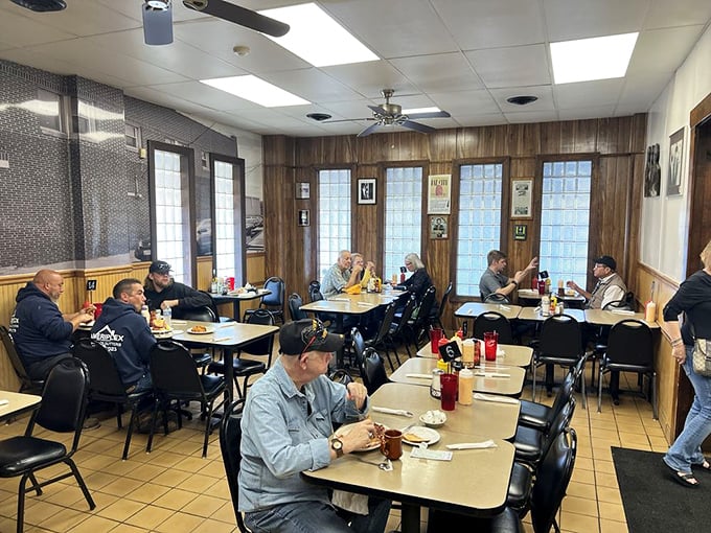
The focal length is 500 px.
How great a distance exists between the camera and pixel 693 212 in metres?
3.63

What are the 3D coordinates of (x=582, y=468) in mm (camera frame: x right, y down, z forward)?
(1546, 1376, 3432)

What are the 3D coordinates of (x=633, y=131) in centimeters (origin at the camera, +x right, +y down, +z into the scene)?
(353, -172, 642)

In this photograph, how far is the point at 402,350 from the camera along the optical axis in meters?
6.66

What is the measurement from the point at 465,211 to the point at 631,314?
114 inches

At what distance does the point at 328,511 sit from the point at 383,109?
13.1 feet

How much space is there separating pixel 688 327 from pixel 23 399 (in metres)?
3.79

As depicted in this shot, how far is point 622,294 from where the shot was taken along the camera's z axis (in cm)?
538

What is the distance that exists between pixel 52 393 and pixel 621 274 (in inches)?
255

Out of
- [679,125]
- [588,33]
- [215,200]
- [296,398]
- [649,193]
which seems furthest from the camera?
[215,200]

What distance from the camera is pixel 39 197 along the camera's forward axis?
179 inches

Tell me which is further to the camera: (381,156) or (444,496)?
(381,156)

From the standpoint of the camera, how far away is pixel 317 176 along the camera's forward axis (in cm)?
815

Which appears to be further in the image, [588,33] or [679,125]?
[679,125]

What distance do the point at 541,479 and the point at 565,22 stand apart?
2.91 m

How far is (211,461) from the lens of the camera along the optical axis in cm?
353

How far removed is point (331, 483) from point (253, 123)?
611 cm

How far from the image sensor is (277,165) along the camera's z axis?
26.0 ft

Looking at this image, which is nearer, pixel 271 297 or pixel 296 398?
pixel 296 398

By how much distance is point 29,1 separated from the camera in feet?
8.88

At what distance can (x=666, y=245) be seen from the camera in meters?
4.64

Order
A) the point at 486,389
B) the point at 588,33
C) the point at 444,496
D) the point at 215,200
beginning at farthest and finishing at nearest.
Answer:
the point at 215,200 → the point at 588,33 → the point at 486,389 → the point at 444,496

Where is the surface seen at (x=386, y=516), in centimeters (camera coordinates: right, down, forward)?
(13, 103, 208)
